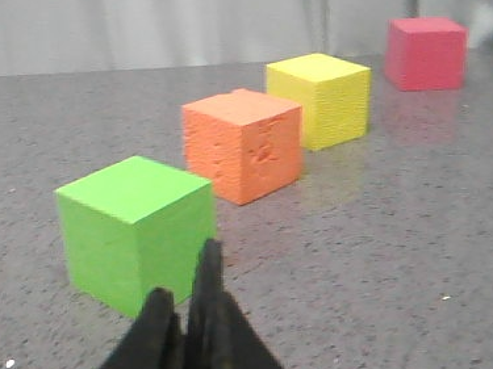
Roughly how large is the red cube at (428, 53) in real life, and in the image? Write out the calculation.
Actual span: about 7.8 cm
Edges: (385, 53), (466, 53)
Apparent span = 466 - 385 = 81 px
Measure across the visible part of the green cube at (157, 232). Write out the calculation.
Actual span: about 8.2 cm
Edges: (64, 249), (214, 222)
Apparent span = sqrt((214 - 64)^2 + (249 - 222)^2) = 152 px
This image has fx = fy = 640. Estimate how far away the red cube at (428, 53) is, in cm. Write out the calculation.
Depth = focal length * actual span / apparent span = 640 * 7.8 / 81 = 61.6 cm
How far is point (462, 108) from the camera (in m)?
0.60
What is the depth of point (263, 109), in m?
0.45
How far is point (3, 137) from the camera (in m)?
0.58
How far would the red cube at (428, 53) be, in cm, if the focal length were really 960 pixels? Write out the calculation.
Depth = focal length * actual span / apparent span = 960 * 7.8 / 81 = 92.4 cm
